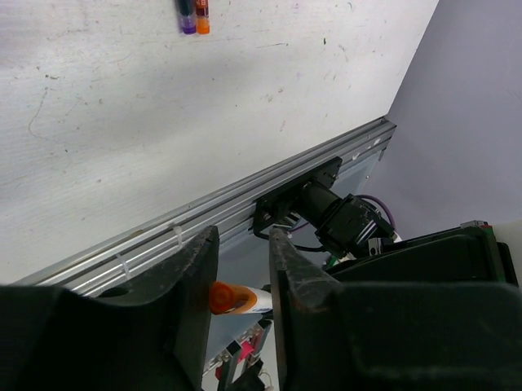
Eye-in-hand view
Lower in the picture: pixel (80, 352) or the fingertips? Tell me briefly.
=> Pixel (80, 352) is lower in the picture.
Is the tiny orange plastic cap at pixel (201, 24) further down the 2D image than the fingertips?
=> No.
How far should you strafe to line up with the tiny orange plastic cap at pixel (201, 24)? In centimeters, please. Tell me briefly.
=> My estimate is 3 centimeters to the left.
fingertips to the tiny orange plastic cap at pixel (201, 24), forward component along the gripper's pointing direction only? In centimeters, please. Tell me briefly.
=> Around 16 centimeters forward.
